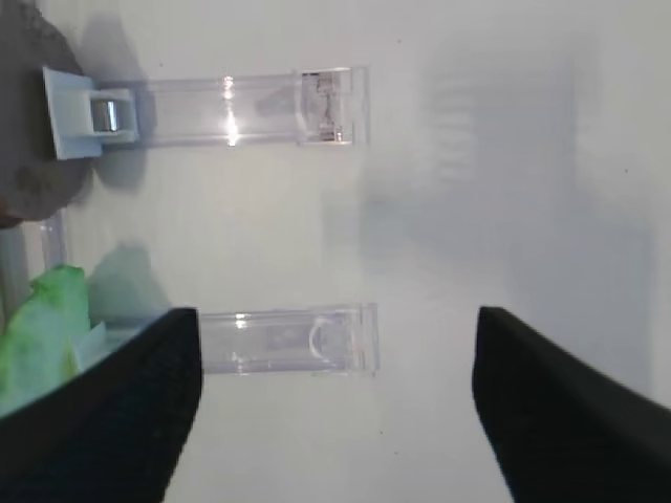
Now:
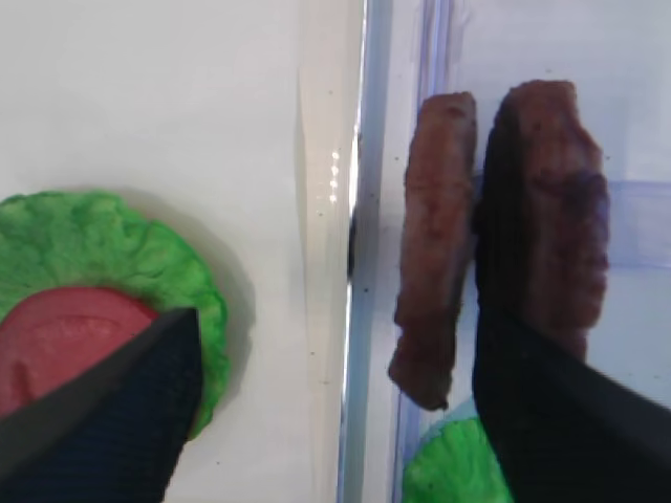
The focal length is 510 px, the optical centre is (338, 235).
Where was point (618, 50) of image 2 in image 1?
out of view
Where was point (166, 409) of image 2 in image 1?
on the gripper
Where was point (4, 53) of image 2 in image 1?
out of view
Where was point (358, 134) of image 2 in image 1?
out of view
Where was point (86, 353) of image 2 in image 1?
out of view
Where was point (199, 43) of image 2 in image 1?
out of view
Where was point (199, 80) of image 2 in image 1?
out of view
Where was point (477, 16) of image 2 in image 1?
out of view
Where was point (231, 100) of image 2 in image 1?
out of view
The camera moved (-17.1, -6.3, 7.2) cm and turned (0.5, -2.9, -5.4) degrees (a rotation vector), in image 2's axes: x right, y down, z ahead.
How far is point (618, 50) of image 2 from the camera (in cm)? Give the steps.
In image 1: out of view, so can't triangulate
Depth ≈ 18.8 cm
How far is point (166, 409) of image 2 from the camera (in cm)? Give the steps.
In image 1: it moves with the camera, so can't triangulate
Depth ≈ 10.1 cm
